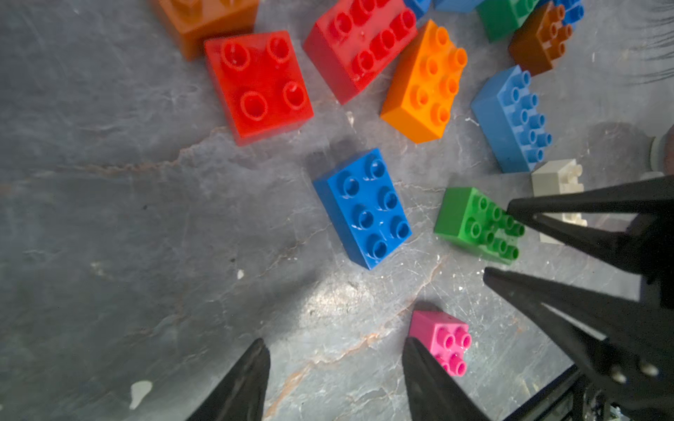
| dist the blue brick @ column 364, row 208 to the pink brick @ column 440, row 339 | 9 cm. |
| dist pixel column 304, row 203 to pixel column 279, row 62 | 6 cm. |
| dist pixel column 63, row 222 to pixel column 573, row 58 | 38 cm. |
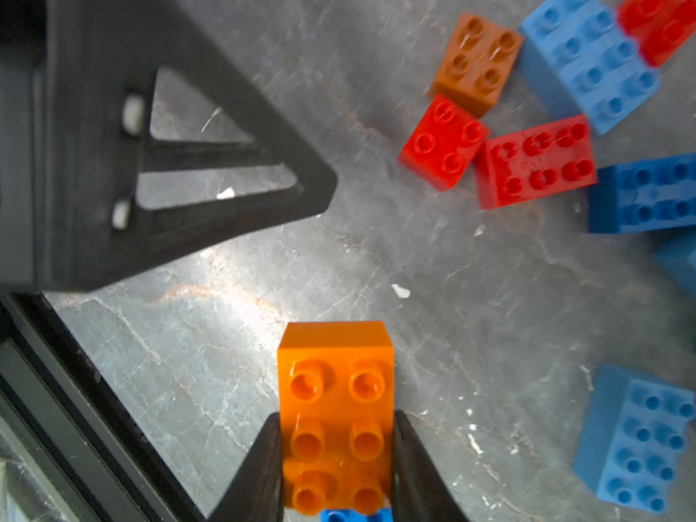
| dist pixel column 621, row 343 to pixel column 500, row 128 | 13 cm. |
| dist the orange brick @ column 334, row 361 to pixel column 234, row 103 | 7 cm. |
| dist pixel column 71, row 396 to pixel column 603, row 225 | 33 cm. |
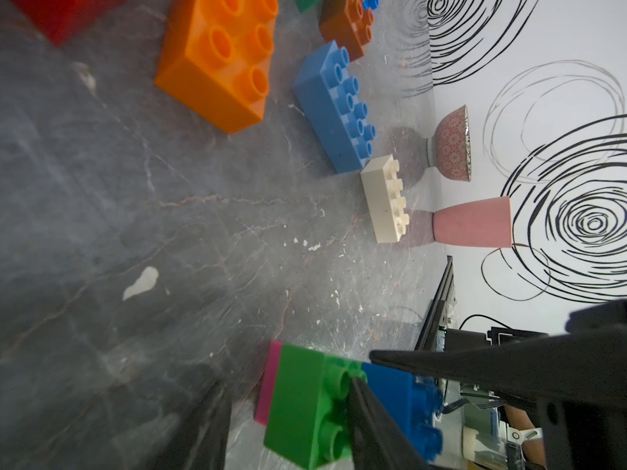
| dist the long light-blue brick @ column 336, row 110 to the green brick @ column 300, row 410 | 14 cm. |
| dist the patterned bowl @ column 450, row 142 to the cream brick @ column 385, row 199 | 29 cm. |
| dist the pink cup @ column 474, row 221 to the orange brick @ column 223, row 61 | 48 cm. |
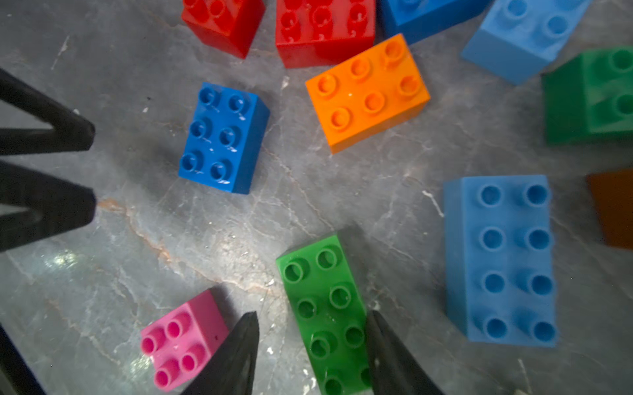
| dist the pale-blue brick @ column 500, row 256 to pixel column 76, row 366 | 25 cm. |
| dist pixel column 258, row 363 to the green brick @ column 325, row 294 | 6 cm. |
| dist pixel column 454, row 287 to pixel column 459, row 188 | 4 cm. |
